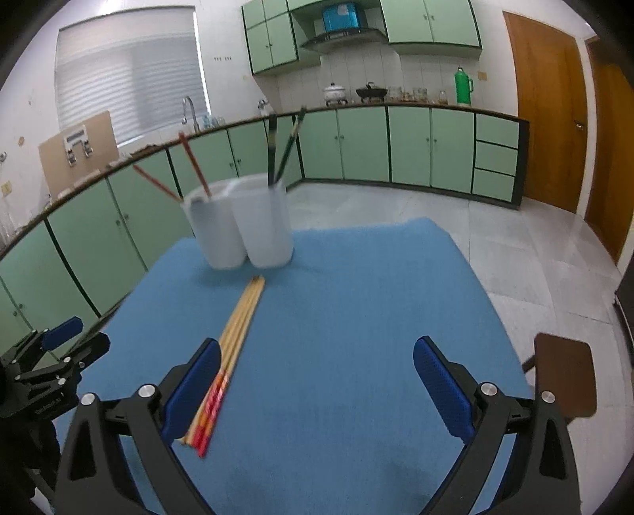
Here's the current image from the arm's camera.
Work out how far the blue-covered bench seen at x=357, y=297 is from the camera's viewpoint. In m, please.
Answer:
approx. 0.274 metres
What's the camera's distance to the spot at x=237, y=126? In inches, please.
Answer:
approx. 60.2 inches
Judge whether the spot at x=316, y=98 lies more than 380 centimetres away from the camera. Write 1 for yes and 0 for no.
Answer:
0
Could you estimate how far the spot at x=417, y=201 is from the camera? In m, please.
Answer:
approx. 1.723 metres
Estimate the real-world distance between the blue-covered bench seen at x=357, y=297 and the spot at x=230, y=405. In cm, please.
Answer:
approx. 17.7 centimetres
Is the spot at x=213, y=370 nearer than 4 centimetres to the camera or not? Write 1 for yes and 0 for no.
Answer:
0
